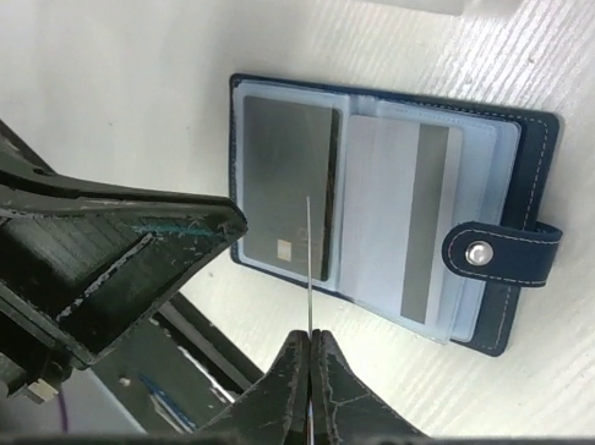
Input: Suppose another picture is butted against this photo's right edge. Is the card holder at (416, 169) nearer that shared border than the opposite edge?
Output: yes
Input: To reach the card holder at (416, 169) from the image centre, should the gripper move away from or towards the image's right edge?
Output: towards
